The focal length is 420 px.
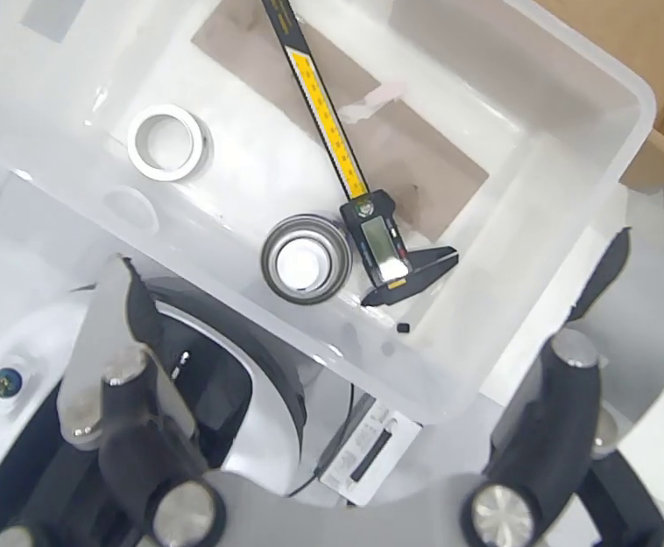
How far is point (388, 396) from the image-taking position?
208 millimetres

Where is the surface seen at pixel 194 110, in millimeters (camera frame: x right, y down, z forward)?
(-92, -109, 275)

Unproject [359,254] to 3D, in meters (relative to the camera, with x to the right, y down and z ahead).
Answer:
(0.019, -0.013, 0.288)

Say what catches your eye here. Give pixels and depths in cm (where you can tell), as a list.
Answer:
- round can (304, 260): 18.3 cm
- metal ring (169, 143)
- clear plastic bin (578, 70)
- digital caliper (322, 107): 26.6 cm

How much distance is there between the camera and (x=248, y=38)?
0.267 m

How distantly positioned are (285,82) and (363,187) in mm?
88

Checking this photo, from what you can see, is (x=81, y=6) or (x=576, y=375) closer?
(x=576, y=375)

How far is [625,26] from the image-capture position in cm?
26.5

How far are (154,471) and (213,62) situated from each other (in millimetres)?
268

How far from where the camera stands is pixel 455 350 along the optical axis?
0.239 metres

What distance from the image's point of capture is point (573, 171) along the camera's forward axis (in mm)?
218

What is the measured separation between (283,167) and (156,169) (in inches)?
3.21

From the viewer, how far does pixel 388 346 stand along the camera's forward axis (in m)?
0.286

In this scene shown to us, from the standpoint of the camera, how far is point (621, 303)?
0.270 ft

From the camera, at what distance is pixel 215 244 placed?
27.0 centimetres

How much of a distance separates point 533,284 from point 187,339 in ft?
2.372

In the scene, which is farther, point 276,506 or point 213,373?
point 213,373

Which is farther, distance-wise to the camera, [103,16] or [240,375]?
[240,375]
